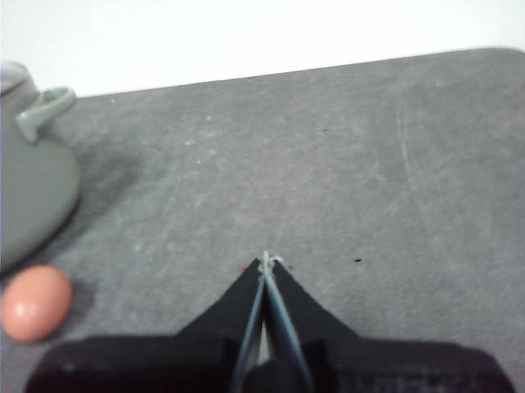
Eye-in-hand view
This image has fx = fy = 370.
> If the egg at (36, 303) were pushed to the right in the image, would it end up nearer the photo's centre?
yes
> Compared with the spot now at the image centre, does the egg at (36, 303) slip out of the picture later or earlier when the camera turns left?
later
